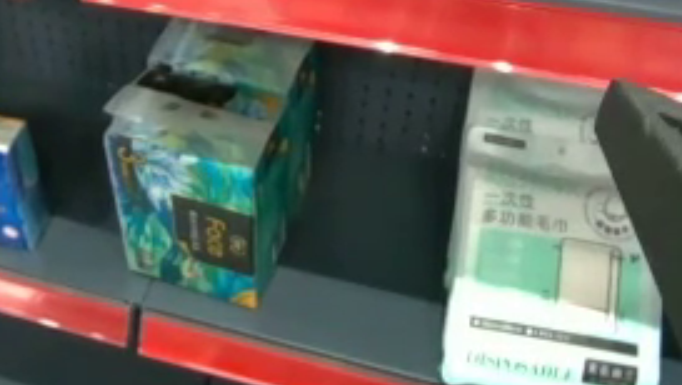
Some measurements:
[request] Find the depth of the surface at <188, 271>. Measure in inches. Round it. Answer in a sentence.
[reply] The surface at <188, 271> appears at a camera distance of 28 inches.
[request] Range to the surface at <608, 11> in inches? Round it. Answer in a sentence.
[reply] From the viewpoint of this photo, the surface at <608, 11> is 17 inches away.
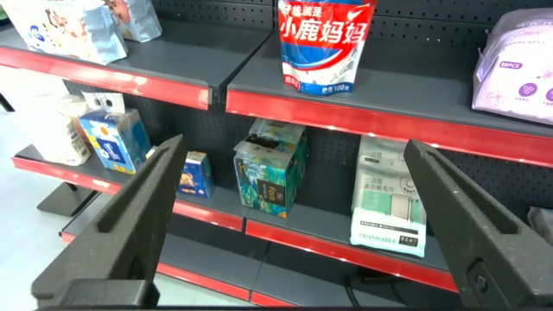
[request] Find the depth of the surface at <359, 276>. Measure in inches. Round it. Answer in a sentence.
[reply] The surface at <359, 276> appears at a camera distance of 37 inches.
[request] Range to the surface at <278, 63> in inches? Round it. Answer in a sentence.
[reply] From the viewpoint of this photo, the surface at <278, 63> is 21 inches away.
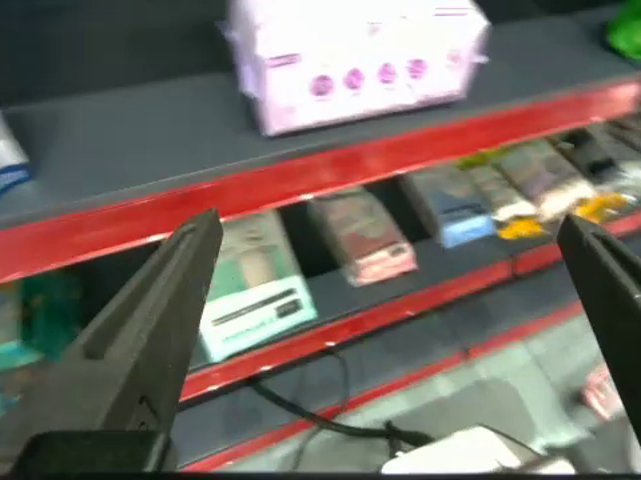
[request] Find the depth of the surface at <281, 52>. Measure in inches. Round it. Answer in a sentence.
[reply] The surface at <281, 52> appears at a camera distance of 13 inches.
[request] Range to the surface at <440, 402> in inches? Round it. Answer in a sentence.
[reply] From the viewpoint of this photo, the surface at <440, 402> is 42 inches away.
